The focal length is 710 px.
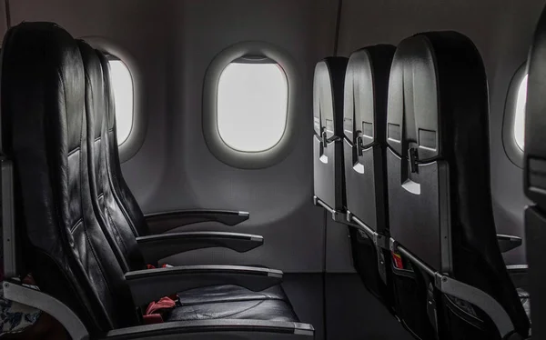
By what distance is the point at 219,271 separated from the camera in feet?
8.39

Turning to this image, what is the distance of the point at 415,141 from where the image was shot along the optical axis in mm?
2072

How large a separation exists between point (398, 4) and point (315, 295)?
75.5 inches

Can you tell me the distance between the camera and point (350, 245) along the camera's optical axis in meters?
3.26

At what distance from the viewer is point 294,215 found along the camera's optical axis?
15.1 ft

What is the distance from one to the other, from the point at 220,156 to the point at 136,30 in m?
0.92

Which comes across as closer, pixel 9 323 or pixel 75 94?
pixel 75 94

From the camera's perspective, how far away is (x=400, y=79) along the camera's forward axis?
2.15 metres

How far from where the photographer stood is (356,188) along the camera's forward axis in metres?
2.82

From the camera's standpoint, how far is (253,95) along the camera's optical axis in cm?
444

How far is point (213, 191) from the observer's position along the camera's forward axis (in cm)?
452

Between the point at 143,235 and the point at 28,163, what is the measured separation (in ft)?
5.29

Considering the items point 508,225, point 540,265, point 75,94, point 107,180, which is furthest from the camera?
point 508,225

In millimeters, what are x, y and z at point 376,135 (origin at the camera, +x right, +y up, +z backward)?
(361, 123, -2494)

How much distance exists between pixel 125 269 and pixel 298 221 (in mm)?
2140

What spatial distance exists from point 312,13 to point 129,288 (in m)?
2.54

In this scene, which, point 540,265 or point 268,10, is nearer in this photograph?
point 540,265

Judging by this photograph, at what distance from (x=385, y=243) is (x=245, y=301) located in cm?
79

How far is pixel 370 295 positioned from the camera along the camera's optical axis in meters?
4.54

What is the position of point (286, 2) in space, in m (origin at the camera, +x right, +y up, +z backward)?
(0.08, 1.04, -4.40)

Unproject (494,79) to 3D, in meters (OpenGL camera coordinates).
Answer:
(1.42, 0.58, -4.56)

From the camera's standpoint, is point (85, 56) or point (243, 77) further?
point (243, 77)

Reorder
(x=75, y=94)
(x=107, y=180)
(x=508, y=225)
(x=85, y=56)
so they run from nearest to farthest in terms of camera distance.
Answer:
(x=75, y=94) < (x=85, y=56) < (x=107, y=180) < (x=508, y=225)
